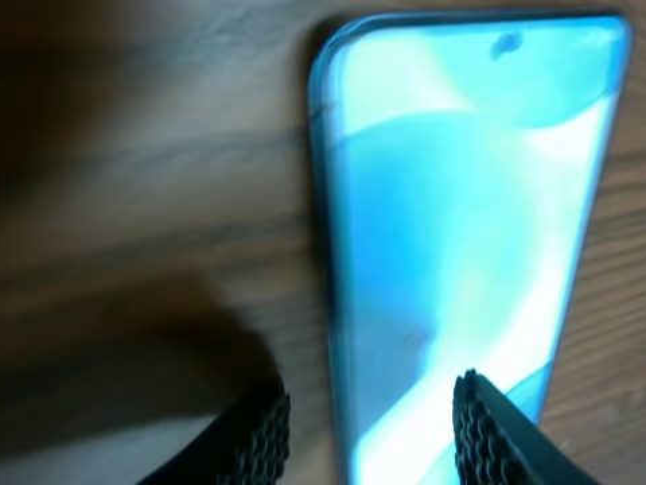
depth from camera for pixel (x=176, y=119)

6.8 centimetres

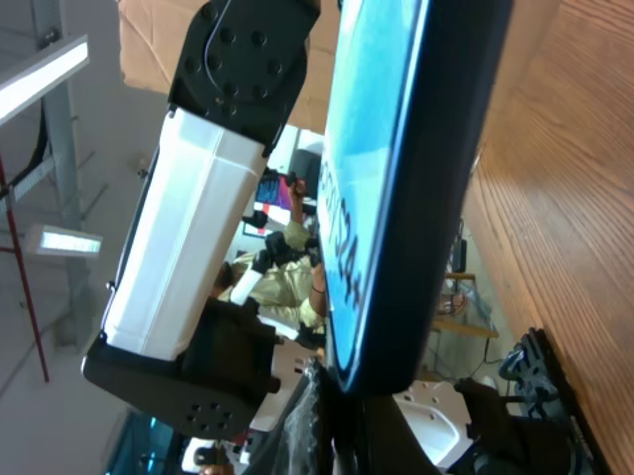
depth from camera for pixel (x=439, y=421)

37.2 centimetres

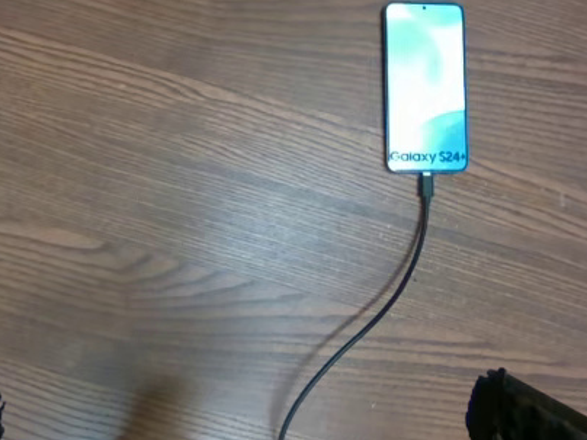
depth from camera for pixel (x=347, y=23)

45.2 centimetres

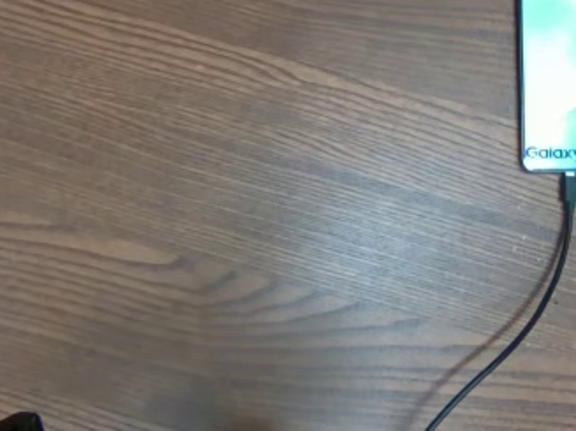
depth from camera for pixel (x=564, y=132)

41.6 centimetres

